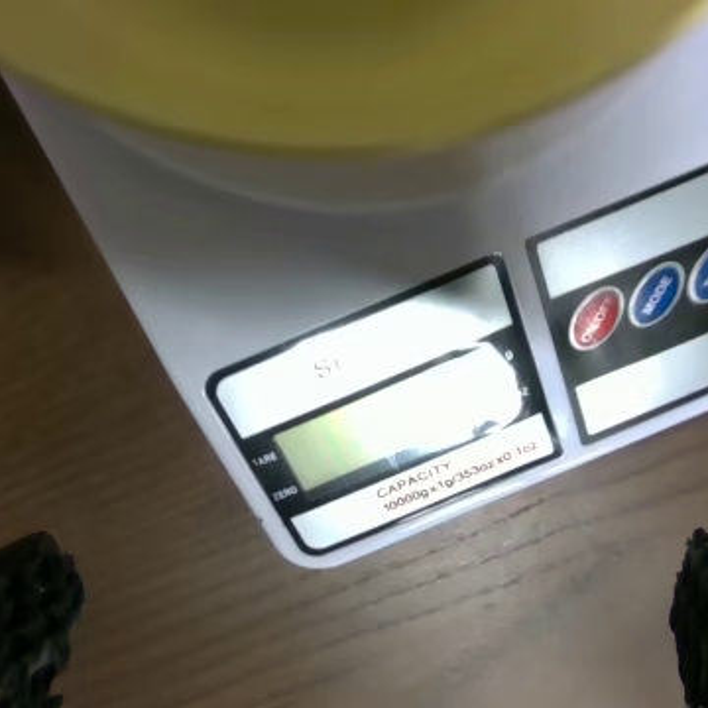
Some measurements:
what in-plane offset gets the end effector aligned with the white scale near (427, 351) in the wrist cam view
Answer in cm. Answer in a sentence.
Move the gripper 1.1 cm to the right and 1.1 cm up.
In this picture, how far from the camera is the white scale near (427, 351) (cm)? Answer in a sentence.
It's 14.0 cm away.
